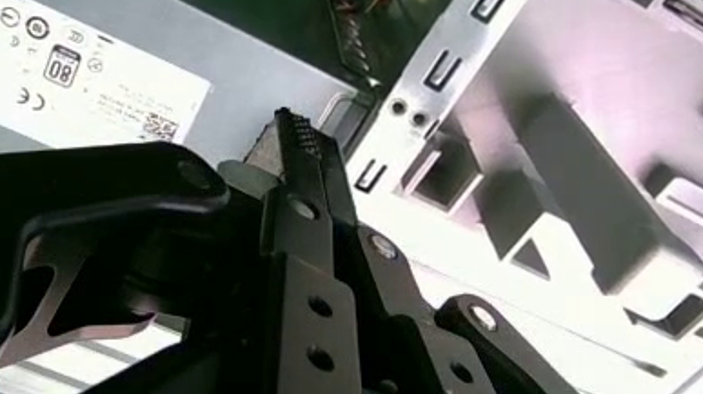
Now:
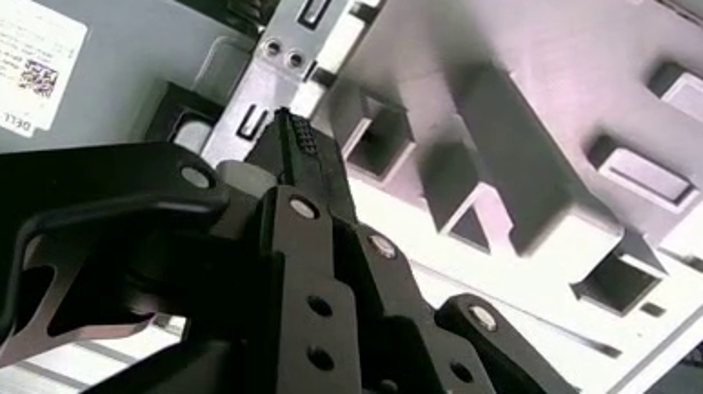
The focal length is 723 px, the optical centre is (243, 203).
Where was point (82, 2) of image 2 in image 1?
[208, 60]
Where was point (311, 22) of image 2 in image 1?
[437, 84]
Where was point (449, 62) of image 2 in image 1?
[510, 94]
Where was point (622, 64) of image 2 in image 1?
[682, 97]
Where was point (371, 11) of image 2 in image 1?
hidden
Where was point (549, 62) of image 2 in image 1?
[610, 94]
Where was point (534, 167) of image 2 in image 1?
[613, 206]
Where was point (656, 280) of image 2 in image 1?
out of view
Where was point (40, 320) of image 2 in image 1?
on the gripper
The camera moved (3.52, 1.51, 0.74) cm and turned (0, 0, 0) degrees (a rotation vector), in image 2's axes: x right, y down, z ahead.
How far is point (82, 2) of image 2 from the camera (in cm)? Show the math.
Match in image 1: (208, 60)
Lens distortion: small
With the camera's turn undone = (208, 60) rotated by (0, 0, 0) degrees = (208, 60)
Shift in x = 208 - 82 = 126 px
Pixels from centre = 208 - 243 = -35 px
Depth = (focal length * move right - pixels from centre * move ahead) / shift = (723 * 3.52 - (-35) * 0.74) / 126 = (2544.96 - (-25.9)) / 126 = 2570.86 / 126 = 20.4 cm
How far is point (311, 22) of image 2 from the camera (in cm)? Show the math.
Match in image 1: (437, 84)
Lens distortion: small
With the camera's turn undone = (437, 84) rotated by (0, 0, 0) degrees = (437, 84)
Shift in x = 437 - 311 = 126 px
Pixels from centre = 437 - 243 = 194 px
Depth = (focal length * move right - pixels from centre * move ahead) / shift = (723 * 3.52 - 194 * 0.74) / 126 = (2544.96 - 143.56) / 126 = 2401.4 / 126 = 19.1 cm
